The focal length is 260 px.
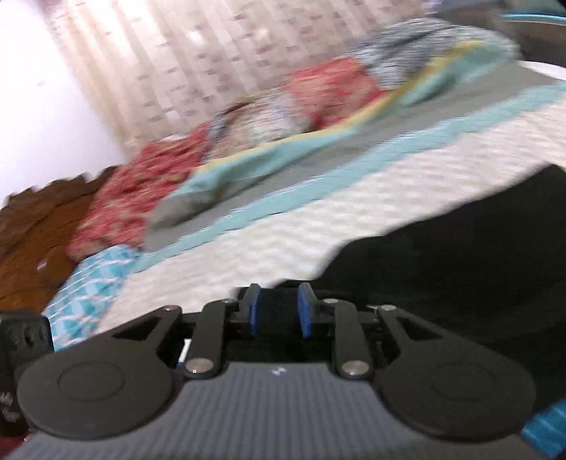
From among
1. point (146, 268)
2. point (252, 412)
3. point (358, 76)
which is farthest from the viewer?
point (146, 268)

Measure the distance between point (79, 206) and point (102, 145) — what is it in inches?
19.63

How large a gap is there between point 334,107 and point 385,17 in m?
0.839

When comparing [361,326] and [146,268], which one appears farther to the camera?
[146,268]

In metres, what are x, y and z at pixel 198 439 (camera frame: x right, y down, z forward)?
(-0.015, 0.038, 0.035)

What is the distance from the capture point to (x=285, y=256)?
409mm

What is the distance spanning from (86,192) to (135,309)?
37.39 inches

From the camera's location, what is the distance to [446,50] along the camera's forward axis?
46.2 cm

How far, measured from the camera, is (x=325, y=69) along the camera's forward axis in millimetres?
653

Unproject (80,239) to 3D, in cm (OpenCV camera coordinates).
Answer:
(-88.6, 3.9, 93.0)

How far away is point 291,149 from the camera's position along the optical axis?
0.612 m

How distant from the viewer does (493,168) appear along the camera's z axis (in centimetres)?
26.3

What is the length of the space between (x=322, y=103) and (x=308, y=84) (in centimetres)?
11.7

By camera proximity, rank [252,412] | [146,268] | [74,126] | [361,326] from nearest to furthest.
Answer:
1. [252,412]
2. [361,326]
3. [146,268]
4. [74,126]

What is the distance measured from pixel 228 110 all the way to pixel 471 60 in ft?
2.763

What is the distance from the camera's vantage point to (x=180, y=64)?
41.74 inches

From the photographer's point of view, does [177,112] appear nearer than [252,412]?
No

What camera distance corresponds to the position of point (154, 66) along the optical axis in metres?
1.055

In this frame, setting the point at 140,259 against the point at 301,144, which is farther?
the point at 140,259

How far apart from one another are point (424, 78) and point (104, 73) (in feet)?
5.060

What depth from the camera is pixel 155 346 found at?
0.200 ft

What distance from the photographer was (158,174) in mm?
1027

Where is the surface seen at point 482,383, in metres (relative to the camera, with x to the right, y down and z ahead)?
(0.049, 0.037, 0.041)
